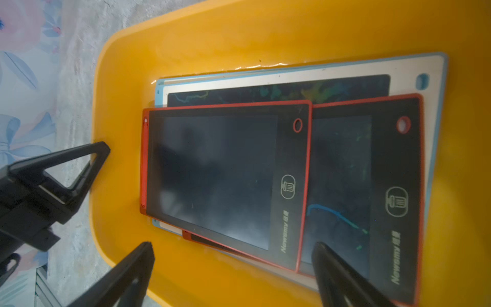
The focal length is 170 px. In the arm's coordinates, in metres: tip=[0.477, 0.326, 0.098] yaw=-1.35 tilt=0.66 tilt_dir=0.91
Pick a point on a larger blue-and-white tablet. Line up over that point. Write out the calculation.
Larger blue-and-white tablet: pixel (279, 84)
Going straight down, the gripper lands at: (270, 214)
Gap right in the image ≈ 0.009 m
Gap up in the image ≈ 0.112 m
Image right, in the arm's axes = (cos(yaw), sin(yaw)) = (cos(-1.35), sin(-1.35)) = (0.219, -0.976)
Image up, in the arm's axes = (-sin(yaw), cos(yaw)) = (0.976, 0.219)
Move = gap right * image right + gap up * image up = 0.009 * (0.219, -0.976) + 0.112 * (0.976, 0.219) = (0.111, 0.016) m
Goal = tip + move = (0.477, 0.326) + (0.111, 0.016) = (0.588, 0.342) m
Distance to move = sqrt(0.111^2 + 0.016^2) = 0.112 m
Lined up before moving (within 0.02 m)? 0.112 >= 0.02, so no
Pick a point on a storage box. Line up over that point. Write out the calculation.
Storage box: pixel (239, 40)
Going straight down, the gripper lands at: (270, 214)
Gap right in the image ≈ -0.021 m
Gap up in the image ≈ 0.146 m
Image right, in the arm's axes = (cos(yaw), sin(yaw)) = (cos(-1.35), sin(-1.35)) = (0.219, -0.976)
Image up, in the arm's axes = (-sin(yaw), cos(yaw)) = (0.976, 0.219)
Move = gap right * image right + gap up * image up = -0.021 * (0.219, -0.976) + 0.146 * (0.976, 0.219) = (0.138, 0.052) m
Goal = tip + move = (0.477, 0.326) + (0.138, 0.052) = (0.615, 0.378) m
Distance to move = sqrt(0.138^2 + 0.052^2) = 0.147 m
Lined up before moving (within 0.02 m)? 0.147 >= 0.02, so no
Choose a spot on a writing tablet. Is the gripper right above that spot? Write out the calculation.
Writing tablet: pixel (225, 181)
Going straight down, the gripper lands at: (270, 214)
Gap right in the image ≈ -0.047 m
Gap up in the image ≈ 0.026 m
Image right, in the arm's axes = (cos(yaw), sin(yaw)) = (cos(-1.35), sin(-1.35)) = (0.219, -0.976)
Image up, in the arm's axes = (-sin(yaw), cos(yaw)) = (0.976, 0.219)
Move = gap right * image right + gap up * image up = -0.047 * (0.219, -0.976) + 0.026 * (0.976, 0.219) = (0.015, 0.052) m
Goal = tip + move = (0.477, 0.326) + (0.015, 0.052) = (0.492, 0.378) m
Distance to move = sqrt(0.015^2 + 0.052^2) = 0.054 m
Lined up (within 0.02 m)? 0.054 >= 0.02, so no
